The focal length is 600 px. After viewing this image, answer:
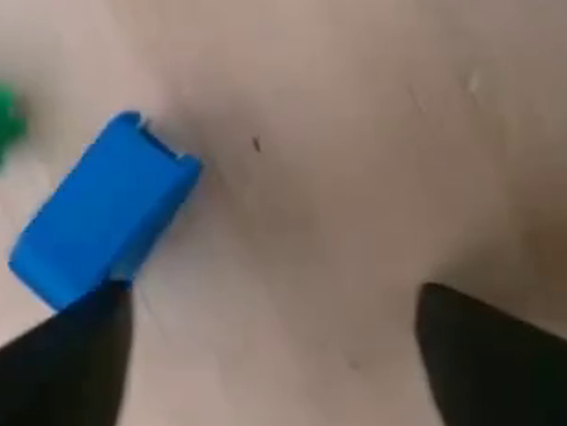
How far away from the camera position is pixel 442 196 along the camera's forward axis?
106mm

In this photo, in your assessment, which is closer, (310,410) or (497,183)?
(497,183)

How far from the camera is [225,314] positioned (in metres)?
0.123

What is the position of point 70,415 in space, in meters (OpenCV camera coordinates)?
(-0.027, 0.026, 0.073)

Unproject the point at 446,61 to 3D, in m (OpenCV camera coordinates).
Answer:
(0.026, -0.025, 0.100)

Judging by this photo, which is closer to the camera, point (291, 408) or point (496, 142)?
point (496, 142)

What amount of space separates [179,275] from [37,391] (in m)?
0.060

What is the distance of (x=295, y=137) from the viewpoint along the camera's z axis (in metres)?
0.110

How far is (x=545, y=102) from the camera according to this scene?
9.8cm

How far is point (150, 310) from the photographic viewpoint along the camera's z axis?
0.418 ft

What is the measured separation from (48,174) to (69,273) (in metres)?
0.033

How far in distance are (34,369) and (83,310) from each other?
0.020 m

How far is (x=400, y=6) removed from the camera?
0.100 meters

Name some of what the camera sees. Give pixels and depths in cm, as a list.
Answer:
- small blue stapler [105, 211]: 10.1 cm

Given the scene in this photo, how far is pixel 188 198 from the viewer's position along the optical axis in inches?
4.64

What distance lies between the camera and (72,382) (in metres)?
0.073

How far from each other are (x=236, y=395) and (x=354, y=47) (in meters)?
0.075
